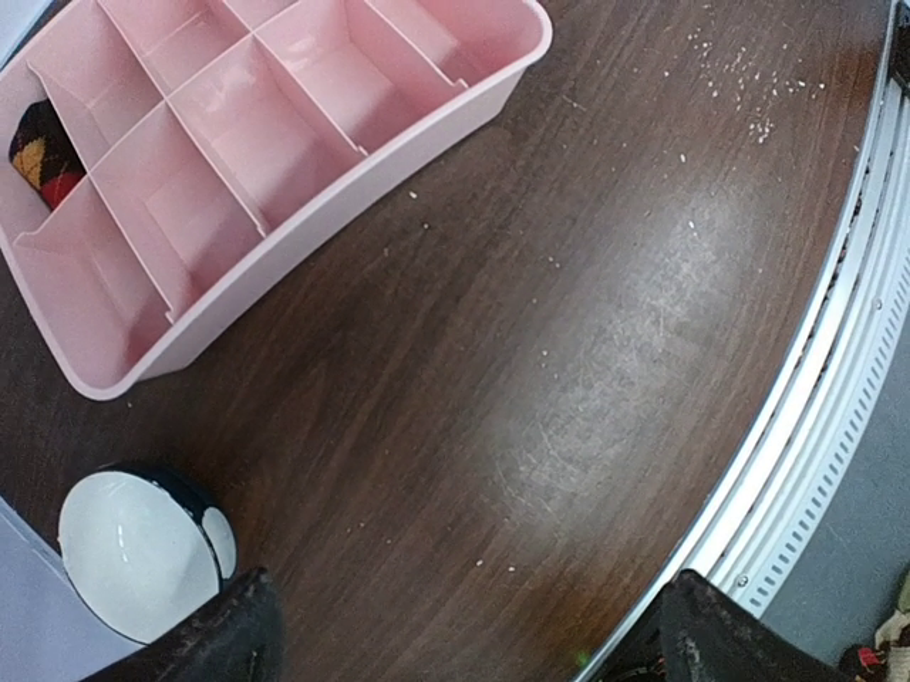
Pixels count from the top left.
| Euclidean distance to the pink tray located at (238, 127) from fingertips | 30.4 cm. |
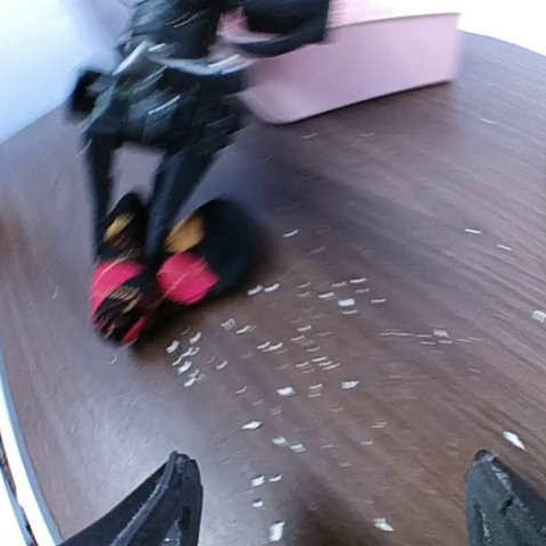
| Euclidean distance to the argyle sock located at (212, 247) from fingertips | 15.1 cm. |
